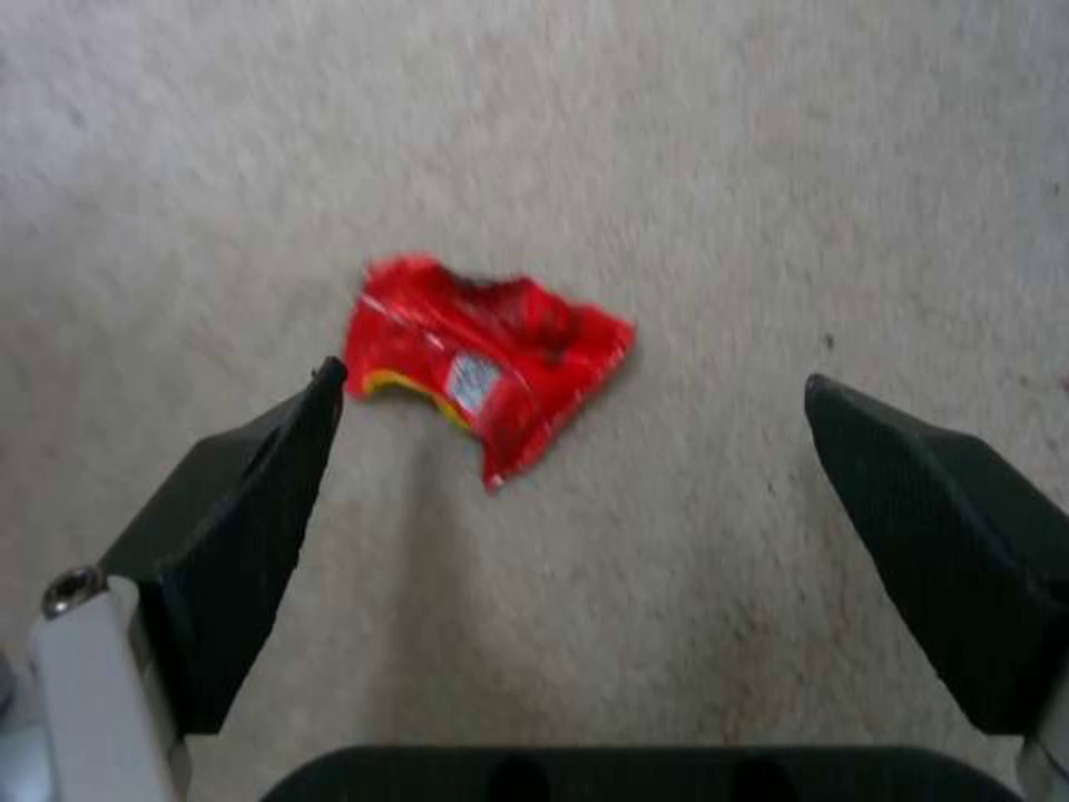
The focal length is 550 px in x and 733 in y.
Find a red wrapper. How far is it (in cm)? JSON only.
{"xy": [510, 358], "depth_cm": 15.5}
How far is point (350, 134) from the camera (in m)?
0.195
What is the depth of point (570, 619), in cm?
14.6
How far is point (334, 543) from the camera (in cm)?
15.2
